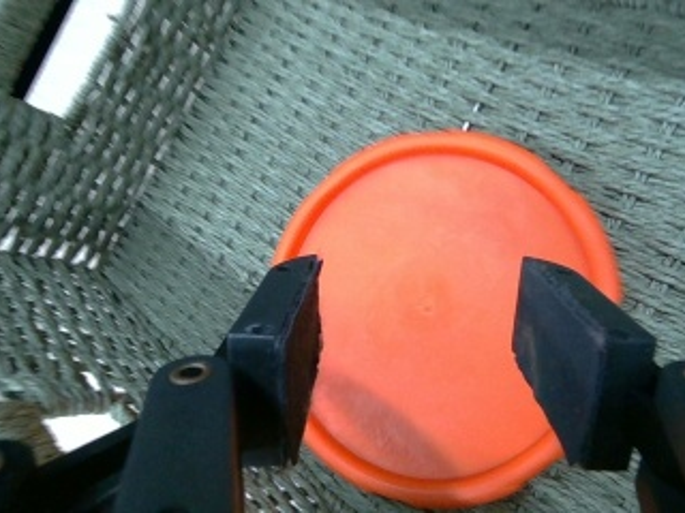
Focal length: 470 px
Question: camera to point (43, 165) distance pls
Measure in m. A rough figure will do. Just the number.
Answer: 0.27

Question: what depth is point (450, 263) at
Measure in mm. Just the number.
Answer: 187

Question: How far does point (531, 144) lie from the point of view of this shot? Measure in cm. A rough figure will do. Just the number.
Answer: 20

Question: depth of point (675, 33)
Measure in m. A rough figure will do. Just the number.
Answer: 0.17

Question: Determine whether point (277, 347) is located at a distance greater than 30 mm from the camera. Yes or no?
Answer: Yes

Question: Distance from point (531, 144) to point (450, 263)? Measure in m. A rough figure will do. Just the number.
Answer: 0.06

